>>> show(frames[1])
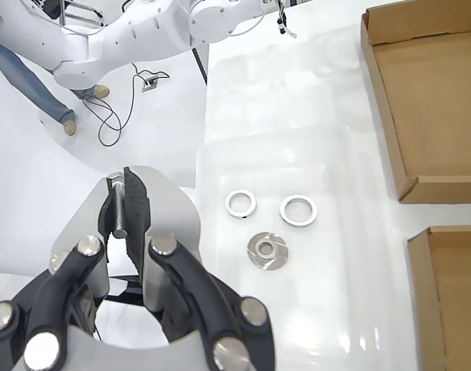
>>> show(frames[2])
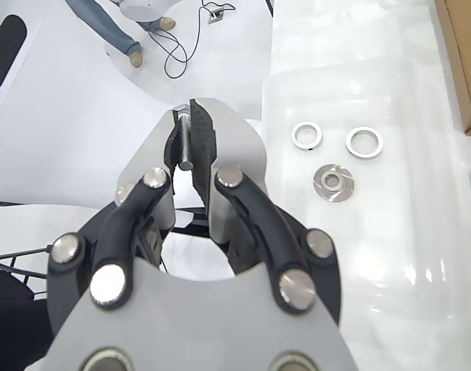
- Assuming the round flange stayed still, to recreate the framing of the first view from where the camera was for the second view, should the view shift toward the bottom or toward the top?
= toward the top
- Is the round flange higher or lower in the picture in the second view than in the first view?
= higher
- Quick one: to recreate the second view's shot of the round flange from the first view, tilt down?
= yes
